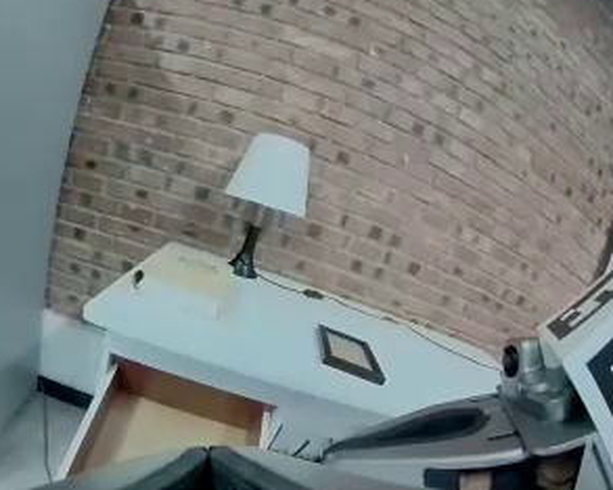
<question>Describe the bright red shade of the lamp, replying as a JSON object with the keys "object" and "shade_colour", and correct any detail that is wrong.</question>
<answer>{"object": "lamp", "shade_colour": "white, not bright red"}</answer>
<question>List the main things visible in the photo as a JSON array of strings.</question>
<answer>["brick wall", "table lamp", "white desk", "open drawer", "dark-framed rectangular object", "power cord", "gripper parts"]</answer>
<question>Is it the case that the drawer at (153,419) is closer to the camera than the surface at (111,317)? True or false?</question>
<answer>False.</answer>
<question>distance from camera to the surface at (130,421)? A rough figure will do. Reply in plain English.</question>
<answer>456 mm or so.</answer>
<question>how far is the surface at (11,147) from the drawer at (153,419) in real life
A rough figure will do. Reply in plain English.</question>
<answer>Around 673 mm.</answer>
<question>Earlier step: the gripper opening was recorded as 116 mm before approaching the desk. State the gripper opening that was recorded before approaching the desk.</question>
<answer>The recorded gripper opening was 116 mm.</answer>
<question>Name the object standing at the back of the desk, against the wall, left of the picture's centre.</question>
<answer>A table lamp</answer>
